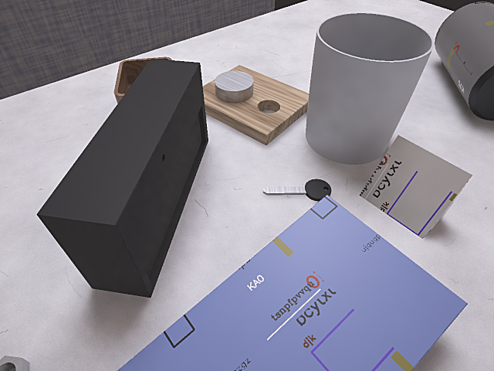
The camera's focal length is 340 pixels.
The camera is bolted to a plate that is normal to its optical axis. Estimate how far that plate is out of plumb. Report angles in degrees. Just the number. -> 47
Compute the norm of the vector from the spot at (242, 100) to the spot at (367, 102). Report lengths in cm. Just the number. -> 12
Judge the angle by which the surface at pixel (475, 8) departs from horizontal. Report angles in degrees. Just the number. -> 21
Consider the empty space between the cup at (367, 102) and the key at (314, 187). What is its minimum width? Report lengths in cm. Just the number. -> 3
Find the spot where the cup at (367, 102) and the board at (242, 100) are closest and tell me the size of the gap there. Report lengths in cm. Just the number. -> 1
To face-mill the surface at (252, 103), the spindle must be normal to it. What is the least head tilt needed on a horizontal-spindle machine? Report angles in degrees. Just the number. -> 90
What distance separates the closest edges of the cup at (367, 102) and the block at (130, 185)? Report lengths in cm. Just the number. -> 8
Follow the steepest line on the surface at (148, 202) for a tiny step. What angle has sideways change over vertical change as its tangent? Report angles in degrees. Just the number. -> 0
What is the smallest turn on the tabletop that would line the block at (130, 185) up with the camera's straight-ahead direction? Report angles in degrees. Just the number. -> 9
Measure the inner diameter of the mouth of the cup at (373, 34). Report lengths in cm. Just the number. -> 8
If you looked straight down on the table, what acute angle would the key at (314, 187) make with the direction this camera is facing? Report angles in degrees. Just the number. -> 83
